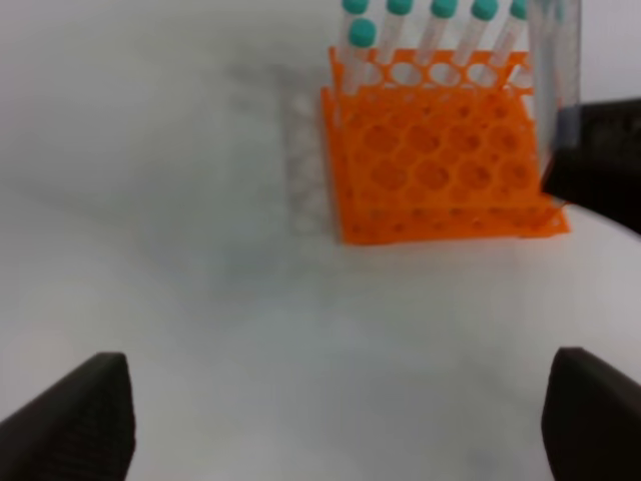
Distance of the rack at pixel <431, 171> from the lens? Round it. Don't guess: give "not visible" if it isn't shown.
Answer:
The rack at pixel <431, 171> sits about 20 inches away.
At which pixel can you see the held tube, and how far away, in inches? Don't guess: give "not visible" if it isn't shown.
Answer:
<556, 69>, 9 inches
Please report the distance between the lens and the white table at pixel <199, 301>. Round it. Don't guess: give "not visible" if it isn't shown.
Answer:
About 18 inches.
